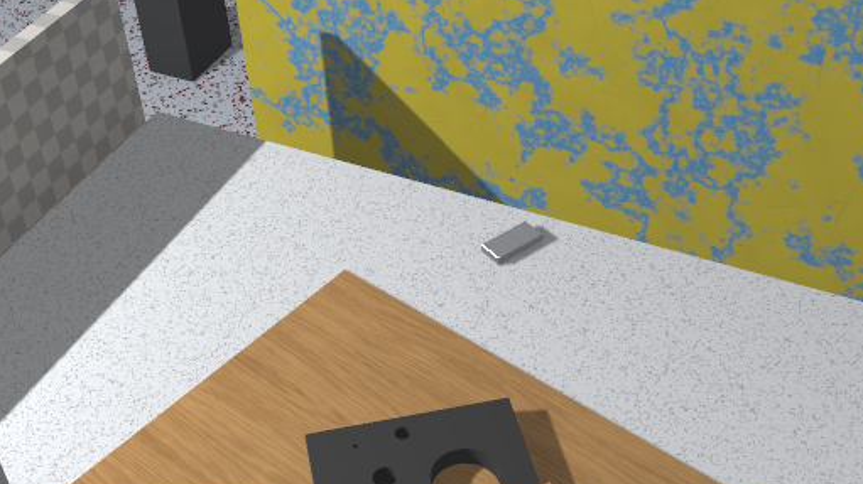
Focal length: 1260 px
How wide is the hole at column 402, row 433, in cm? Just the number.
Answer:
1.2
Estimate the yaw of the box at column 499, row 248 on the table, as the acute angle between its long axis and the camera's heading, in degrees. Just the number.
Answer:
55
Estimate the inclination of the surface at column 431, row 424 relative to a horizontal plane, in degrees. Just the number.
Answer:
0
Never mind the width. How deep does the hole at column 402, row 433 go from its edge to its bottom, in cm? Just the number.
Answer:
1.2
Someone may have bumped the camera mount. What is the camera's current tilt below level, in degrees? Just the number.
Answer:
41
